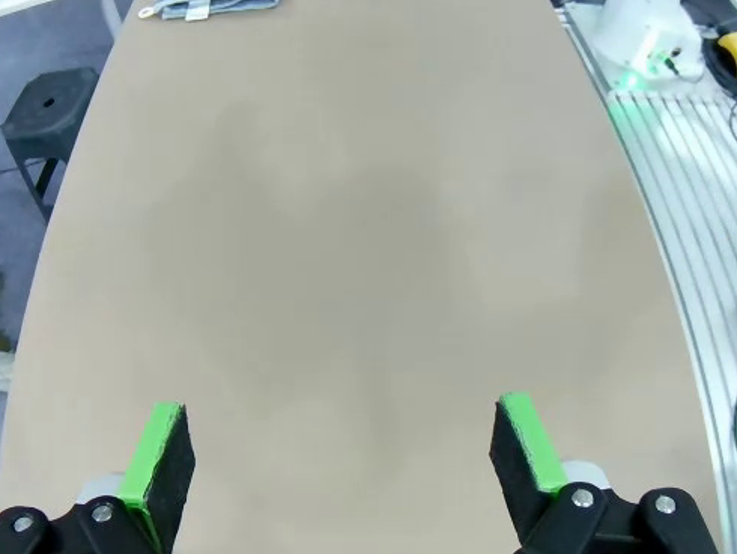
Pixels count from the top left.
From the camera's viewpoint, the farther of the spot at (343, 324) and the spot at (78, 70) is the spot at (78, 70).
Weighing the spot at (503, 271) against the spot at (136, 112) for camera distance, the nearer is the spot at (503, 271).
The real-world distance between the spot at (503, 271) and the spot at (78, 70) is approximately 53.8 inches.
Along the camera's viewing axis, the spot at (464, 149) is 20.6 inches out.
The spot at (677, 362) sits 16.2 inches from the camera.
